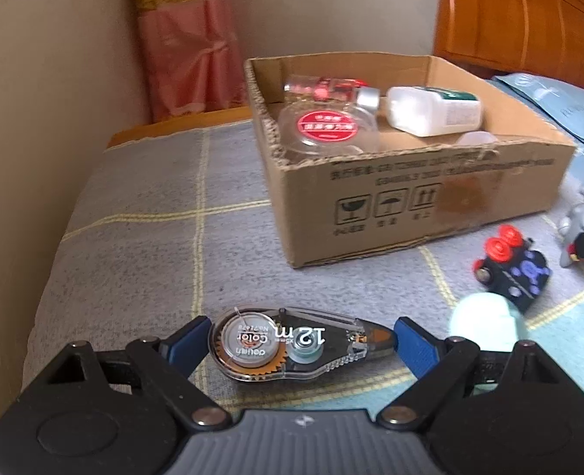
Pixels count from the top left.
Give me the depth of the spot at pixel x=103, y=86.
46.3cm

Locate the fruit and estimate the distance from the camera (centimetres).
can't see any fruit

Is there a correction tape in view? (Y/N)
Y

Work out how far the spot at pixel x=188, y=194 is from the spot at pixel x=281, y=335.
17.6cm

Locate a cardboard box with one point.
x=395, y=209

